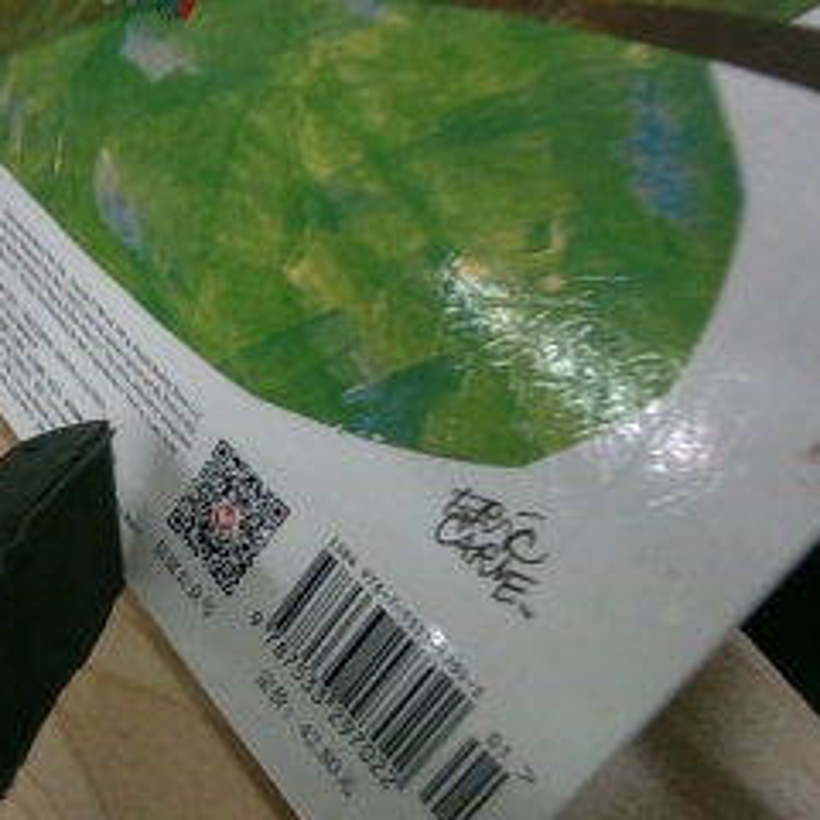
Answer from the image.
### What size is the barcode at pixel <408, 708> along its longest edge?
It comes to about 2.2 cm.

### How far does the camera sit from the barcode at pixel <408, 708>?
Roughly 7.5 cm from the viewpoint.

